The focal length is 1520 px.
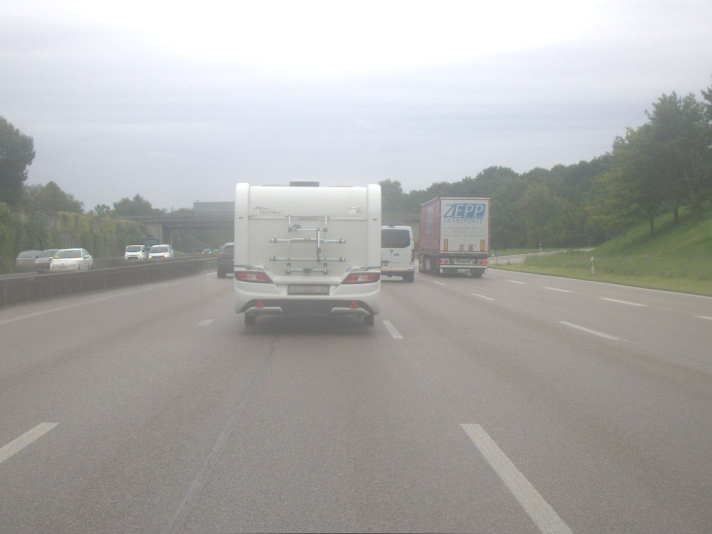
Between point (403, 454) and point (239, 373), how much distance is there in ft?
22.3

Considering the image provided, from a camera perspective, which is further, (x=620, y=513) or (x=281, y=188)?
(x=281, y=188)

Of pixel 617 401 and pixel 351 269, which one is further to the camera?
pixel 351 269

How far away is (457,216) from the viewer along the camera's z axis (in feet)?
244

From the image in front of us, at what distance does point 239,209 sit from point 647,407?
35.4 feet

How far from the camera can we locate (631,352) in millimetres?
21473

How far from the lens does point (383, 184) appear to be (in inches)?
953

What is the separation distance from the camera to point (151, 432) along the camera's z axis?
478 inches

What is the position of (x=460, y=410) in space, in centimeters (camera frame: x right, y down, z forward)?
(97, 132, 1420)

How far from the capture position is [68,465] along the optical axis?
10483 mm

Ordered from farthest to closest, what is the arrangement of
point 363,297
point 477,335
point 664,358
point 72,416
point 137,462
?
point 477,335 > point 363,297 > point 664,358 > point 72,416 > point 137,462

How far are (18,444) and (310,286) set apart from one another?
13.1 metres

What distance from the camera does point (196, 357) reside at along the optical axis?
19924 millimetres

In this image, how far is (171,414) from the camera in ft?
43.9

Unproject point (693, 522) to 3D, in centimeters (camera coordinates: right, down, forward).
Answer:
(186, 140, 842)

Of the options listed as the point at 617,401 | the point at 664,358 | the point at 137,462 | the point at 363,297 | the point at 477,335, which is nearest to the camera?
the point at 137,462

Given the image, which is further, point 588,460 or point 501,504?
point 588,460

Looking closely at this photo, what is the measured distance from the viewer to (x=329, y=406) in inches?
555

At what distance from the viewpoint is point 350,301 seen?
24.0 m

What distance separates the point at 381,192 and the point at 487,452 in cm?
1333

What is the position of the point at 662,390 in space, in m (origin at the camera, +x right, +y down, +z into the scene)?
(3.21, 1.29, 16.00)

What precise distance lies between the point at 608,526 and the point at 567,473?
2.06 metres

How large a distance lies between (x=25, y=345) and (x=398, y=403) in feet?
29.9
